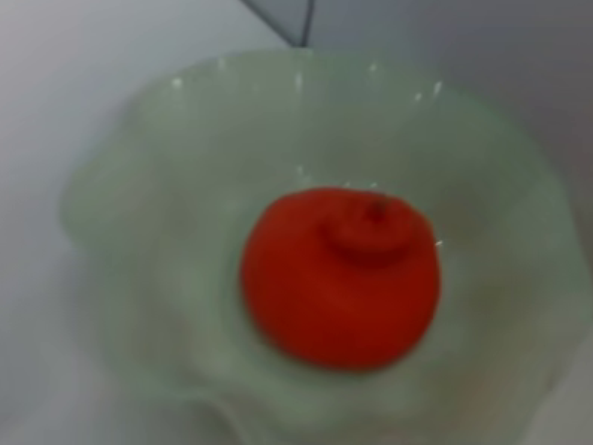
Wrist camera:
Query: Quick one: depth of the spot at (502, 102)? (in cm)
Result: About 41.9 cm
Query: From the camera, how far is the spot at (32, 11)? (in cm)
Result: About 50.8 cm
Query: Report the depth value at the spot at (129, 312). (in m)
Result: About 0.353 m
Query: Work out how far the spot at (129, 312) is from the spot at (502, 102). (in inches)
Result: About 7.7 in
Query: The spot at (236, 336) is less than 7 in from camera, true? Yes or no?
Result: No
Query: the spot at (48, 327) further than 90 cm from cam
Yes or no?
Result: No
